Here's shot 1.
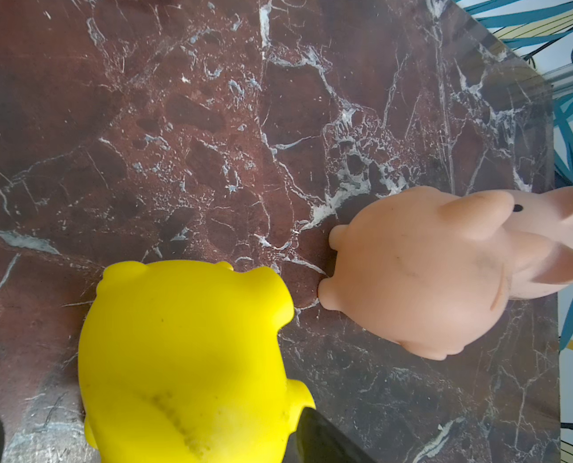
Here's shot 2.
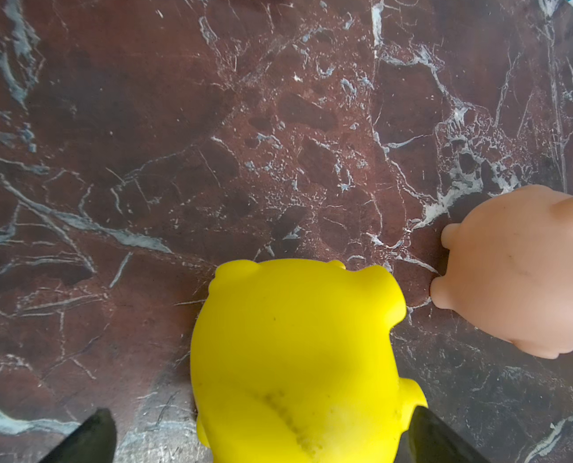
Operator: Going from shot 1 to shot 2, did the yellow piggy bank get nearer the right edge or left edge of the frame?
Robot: right edge
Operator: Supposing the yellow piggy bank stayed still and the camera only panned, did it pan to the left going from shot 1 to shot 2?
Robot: yes
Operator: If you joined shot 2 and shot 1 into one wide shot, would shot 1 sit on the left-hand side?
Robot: no
